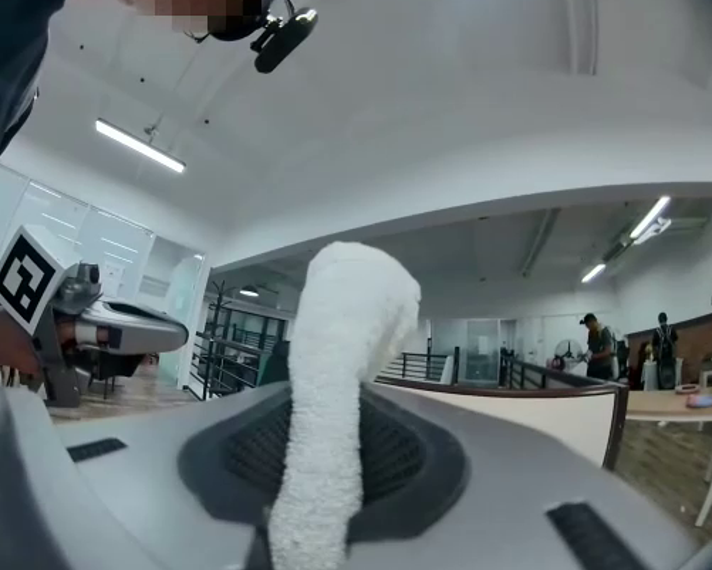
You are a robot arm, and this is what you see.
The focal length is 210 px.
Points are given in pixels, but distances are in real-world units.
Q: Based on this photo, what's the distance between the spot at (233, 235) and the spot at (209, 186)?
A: 0.98 m
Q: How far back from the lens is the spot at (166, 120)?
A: 1.81 m
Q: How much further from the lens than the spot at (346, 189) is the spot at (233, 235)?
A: 1.12 m
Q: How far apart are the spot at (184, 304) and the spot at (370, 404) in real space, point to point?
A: 4.13 m
